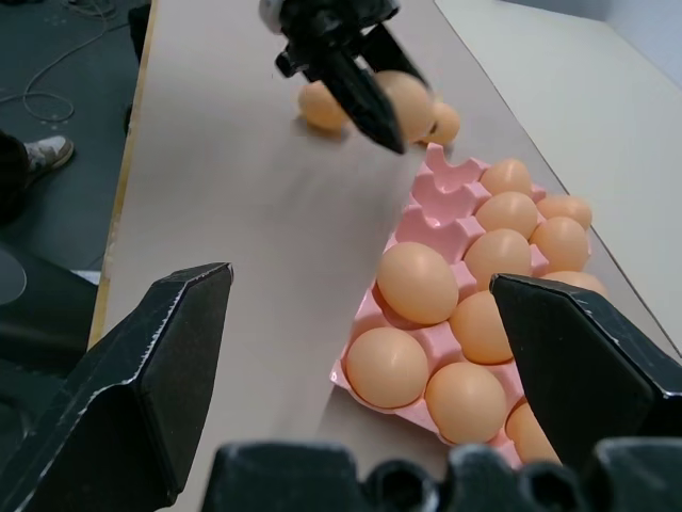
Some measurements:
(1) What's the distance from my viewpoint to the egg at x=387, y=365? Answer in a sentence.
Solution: In this image, the depth of the egg at x=387, y=365 is roughly 198 millimetres.
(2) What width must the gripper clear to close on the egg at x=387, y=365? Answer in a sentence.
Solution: Side to side, the width of the egg at x=387, y=365 is about 40 millimetres.
